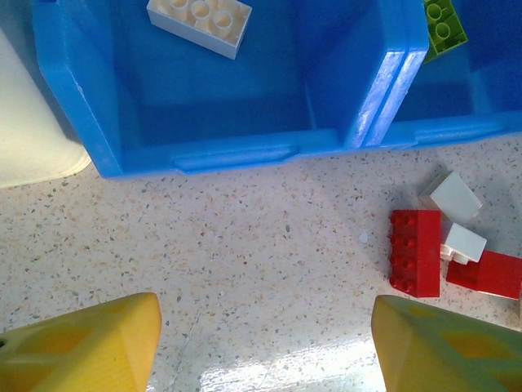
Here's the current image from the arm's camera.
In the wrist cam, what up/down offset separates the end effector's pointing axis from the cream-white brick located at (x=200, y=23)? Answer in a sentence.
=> According to the wrist camera, the cream-white brick located at (x=200, y=23) sits relative to the claw's center line at 3.1 inches up.
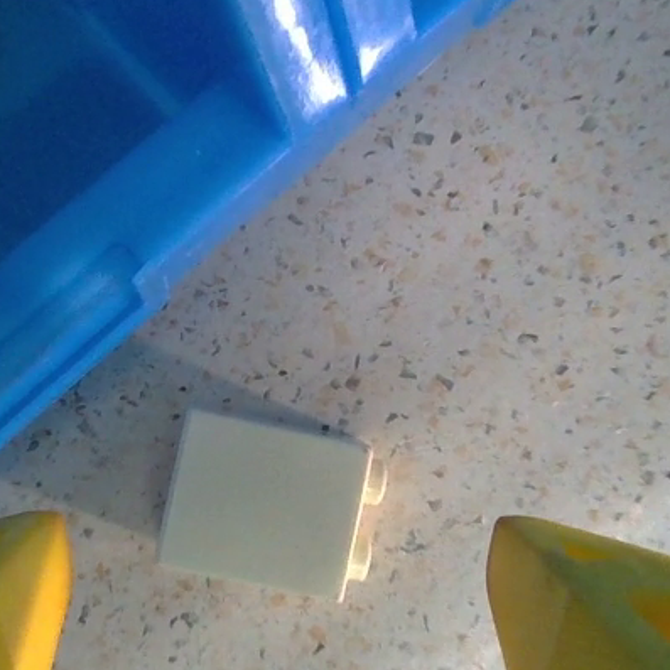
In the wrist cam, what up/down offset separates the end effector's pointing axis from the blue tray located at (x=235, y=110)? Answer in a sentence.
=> According to the wrist camera, the blue tray located at (x=235, y=110) sits relative to the claw's center line at 2.2 inches up.
